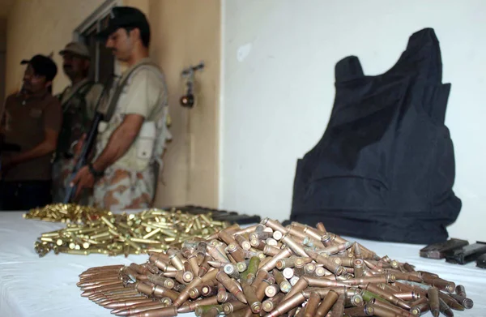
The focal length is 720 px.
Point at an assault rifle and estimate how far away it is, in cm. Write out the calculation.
Position in the image: (83, 155)
Opposite edges: (65, 203), (100, 113)
Span in pixels = sqrt((100 - 65)^2 + (203 - 113)^2) = 97 px
Real span ≈ 44.7 cm
Depth = focal length * real span / span in pixels = 720 * 44.7 / 97 = 331.8 cm
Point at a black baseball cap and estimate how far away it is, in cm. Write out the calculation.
Position in the image: (124, 21)
Opposite edges: (96, 34), (145, 16)
Span in pixels = sqrt((145 - 96)^2 + (34 - 16)^2) = 52 px
Real span ≈ 24.4 cm
Depth = focal length * real span / span in pixels = 720 * 24.4 / 52 = 337.8 cm
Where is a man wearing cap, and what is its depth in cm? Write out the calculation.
Position in the image: (128, 122)
Opposite edges: (121, 209), (138, 10)
Span in pixels = sqrt((138 - 121)^2 + (209 - 10)^2) = 200 px
Real span ≈ 89.4 cm
Depth = focal length * real span / span in pixels = 720 * 89.4 / 200 = 321.8 cm
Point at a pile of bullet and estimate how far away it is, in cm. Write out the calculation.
Position in the image: (128, 233)
Opposite edges: (34, 243), (225, 222)
Span in pixels = sqrt((225 - 34)^2 + (243 - 222)^2) = 192 px
Real span ≈ 61.9 cm
Depth = focal length * real span / span in pixels = 720 * 61.9 / 192 = 232.1 cm
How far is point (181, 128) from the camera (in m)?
3.665
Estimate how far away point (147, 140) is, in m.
3.215
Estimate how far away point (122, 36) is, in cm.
340.0
